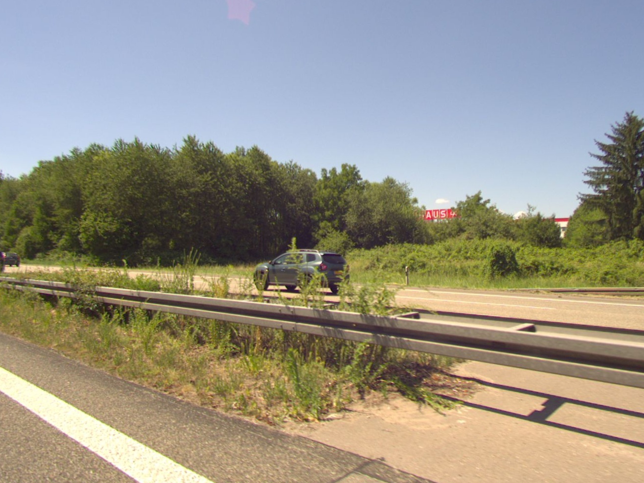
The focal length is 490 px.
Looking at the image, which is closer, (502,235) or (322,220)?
(502,235)

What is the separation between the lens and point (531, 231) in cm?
6108

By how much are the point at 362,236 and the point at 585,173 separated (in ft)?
111

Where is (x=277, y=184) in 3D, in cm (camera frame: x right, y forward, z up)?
(-709, 8006, 898)

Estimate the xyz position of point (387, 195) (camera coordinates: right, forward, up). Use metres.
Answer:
(9.00, 67.46, 6.13)

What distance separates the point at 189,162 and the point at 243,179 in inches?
328

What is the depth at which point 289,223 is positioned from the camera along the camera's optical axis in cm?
7814

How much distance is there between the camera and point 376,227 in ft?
230

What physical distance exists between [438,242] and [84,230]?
46.3 metres

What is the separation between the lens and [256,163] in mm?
79147

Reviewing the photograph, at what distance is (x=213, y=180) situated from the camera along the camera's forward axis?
72.8m

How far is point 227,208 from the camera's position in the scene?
7138 cm

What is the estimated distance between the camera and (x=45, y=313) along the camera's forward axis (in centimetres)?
1092

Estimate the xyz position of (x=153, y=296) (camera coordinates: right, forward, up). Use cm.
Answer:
(-276, 824, -88)

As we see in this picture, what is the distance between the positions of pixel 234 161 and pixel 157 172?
38.9ft

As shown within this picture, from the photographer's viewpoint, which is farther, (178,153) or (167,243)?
(178,153)

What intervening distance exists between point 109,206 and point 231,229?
16.3 meters

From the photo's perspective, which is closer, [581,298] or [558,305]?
[558,305]

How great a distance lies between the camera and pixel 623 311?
1369 centimetres

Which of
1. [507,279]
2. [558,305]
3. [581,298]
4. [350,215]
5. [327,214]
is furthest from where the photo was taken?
[327,214]

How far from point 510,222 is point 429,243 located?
36.4ft

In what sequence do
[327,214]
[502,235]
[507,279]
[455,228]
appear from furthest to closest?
[327,214], [455,228], [502,235], [507,279]

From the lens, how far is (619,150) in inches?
2000
